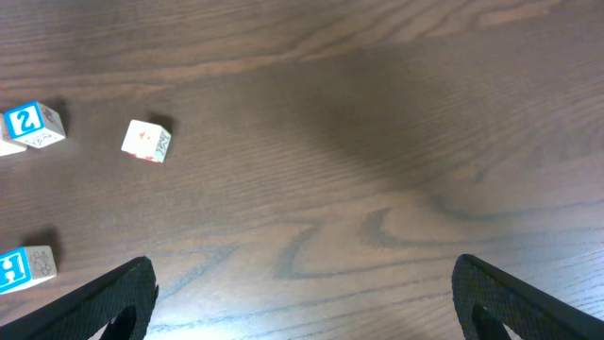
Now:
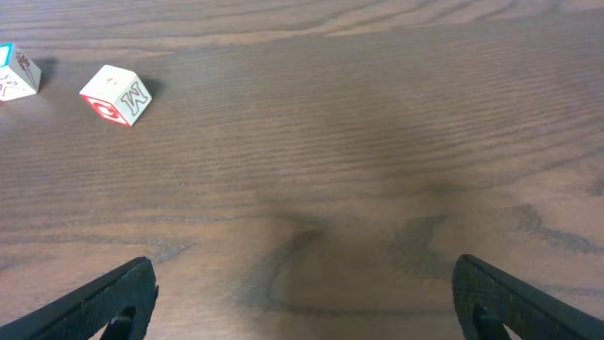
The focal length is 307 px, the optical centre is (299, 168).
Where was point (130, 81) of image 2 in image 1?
[159, 134]
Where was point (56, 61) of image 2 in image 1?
[67, 102]
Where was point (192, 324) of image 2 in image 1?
[248, 294]
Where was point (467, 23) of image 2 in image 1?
[410, 40]
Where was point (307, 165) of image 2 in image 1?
[301, 182]
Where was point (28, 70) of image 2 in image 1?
[53, 120]
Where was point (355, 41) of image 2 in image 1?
[325, 65]
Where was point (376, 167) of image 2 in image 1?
[347, 178]
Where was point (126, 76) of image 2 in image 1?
[156, 131]
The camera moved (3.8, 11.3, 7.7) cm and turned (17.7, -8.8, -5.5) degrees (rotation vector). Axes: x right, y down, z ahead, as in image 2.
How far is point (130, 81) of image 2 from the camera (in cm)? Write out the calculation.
In image 1: (159, 134)
Lens distortion: small
Without the rotation = (159, 134) rotated by (-17.7, 8.8, 5.5) degrees = (211, 218)
Shift in y = 218 − 81 = 137 px
Pixels from centre = 218 − 168 = 50 px
Depth = (focal length × move down − pixels from centre × move ahead) ÷ shift = (307 × 11.3 − 50 × 7.7) ÷ 137 = (3469.1 − 385) ÷ 137 = 3084.1 ÷ 137 = 22.5 cm
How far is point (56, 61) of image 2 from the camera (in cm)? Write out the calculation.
In image 1: (67, 102)
Lens distortion: small
Without the rotation = (67, 102) rotated by (-17.7, 8.8, 5.5) degrees = (141, 182)
Shift in y = 182 − 61 = 121 px
Pixels from centre = 182 − 168 = 14 px
Depth = (focal length × move down − pixels from centre × move ahead) ÷ shift = (307 × 11.3 − 14 × 7.7) ÷ 121 = (3469.1 − 107.8) ÷ 121 = 3361.3 ÷ 121 = 27.8 cm
